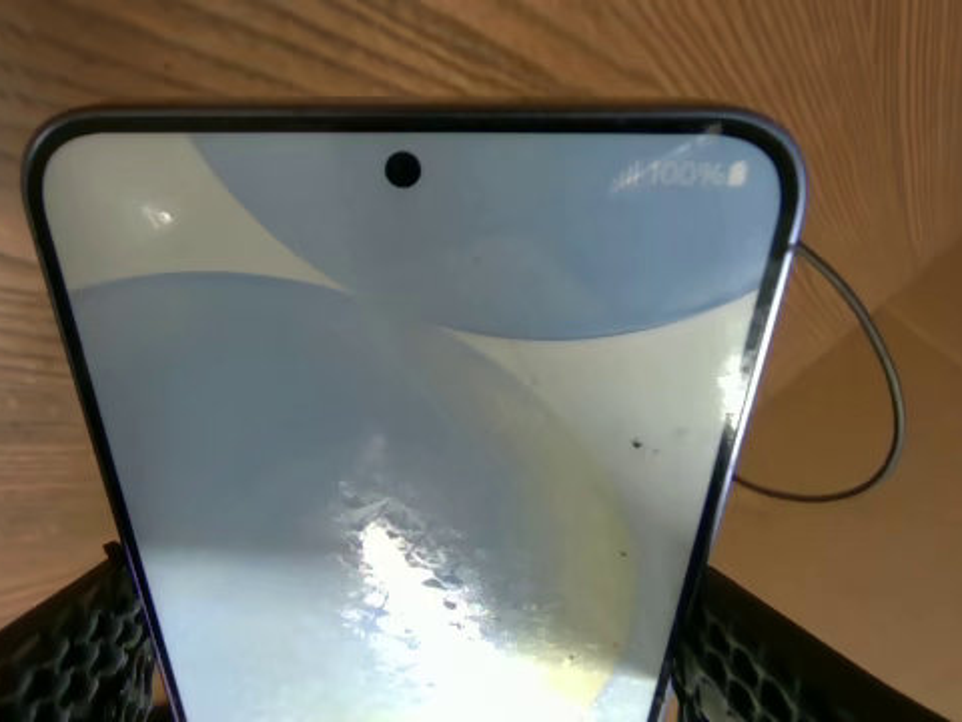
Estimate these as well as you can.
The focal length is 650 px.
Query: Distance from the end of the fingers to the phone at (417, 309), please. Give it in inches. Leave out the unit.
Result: 1.9
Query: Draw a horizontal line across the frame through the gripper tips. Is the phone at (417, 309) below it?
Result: no
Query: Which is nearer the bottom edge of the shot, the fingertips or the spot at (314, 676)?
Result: the spot at (314, 676)
